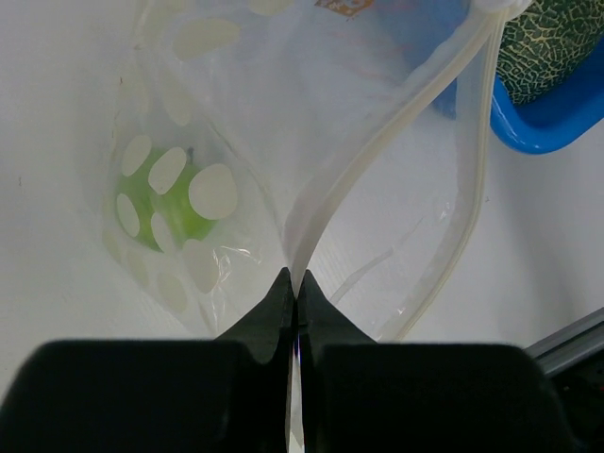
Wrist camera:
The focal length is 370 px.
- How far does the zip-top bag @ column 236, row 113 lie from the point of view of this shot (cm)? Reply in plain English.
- From the viewpoint of this photo, the zip-top bag @ column 236, row 113 is 33.8cm away.
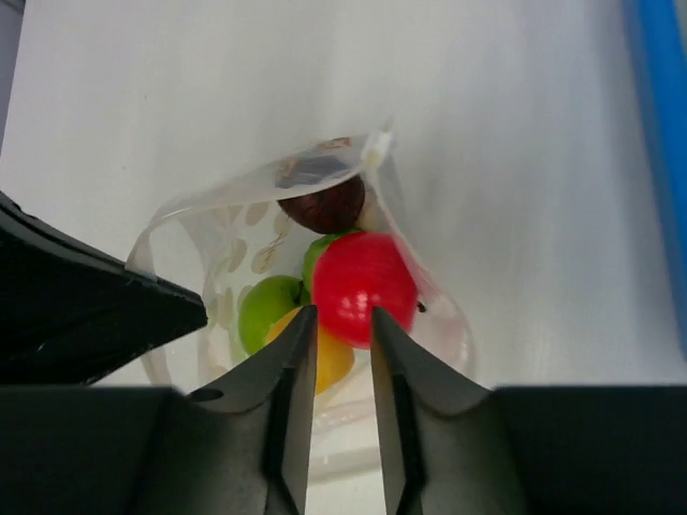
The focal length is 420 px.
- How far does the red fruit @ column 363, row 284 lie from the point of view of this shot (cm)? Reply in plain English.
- From the viewpoint of this photo, the red fruit @ column 363, row 284 is 25.9cm away.
